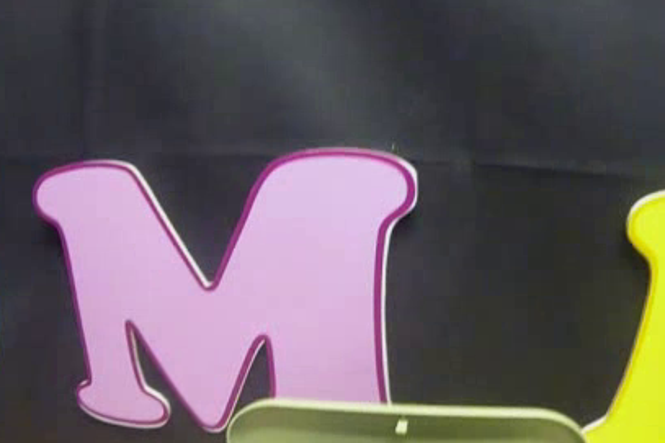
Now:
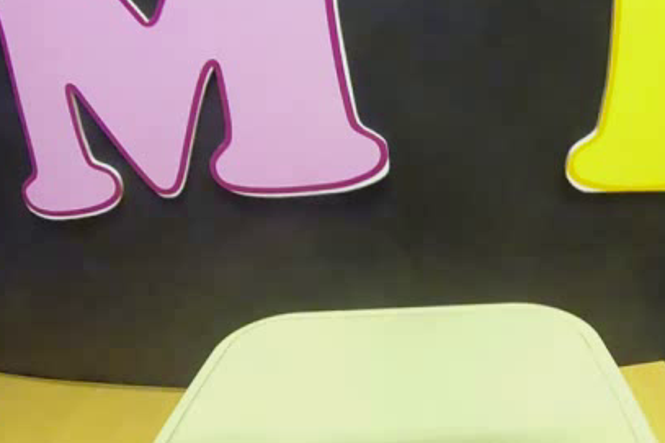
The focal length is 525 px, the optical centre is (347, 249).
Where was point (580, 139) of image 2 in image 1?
[591, 423]
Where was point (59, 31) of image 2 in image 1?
[122, 269]
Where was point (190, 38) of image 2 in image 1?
[245, 310]
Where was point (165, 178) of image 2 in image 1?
[210, 417]
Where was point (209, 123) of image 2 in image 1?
[256, 383]
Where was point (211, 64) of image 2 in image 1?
[262, 338]
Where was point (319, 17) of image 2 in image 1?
[367, 309]
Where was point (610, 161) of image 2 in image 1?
[616, 438]
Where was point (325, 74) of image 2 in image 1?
[367, 359]
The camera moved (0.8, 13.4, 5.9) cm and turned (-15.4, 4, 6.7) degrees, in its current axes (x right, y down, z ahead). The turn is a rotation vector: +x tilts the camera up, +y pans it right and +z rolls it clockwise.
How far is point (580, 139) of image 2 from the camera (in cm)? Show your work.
Same point in image 1: (591, 423)
Lens distortion: too large to triangulate
Depth by eye ~ 38.7 cm
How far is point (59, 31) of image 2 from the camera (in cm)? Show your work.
Same point in image 1: (122, 269)
Lens distortion: too large to triangulate
Depth by eye ~ 35.2 cm
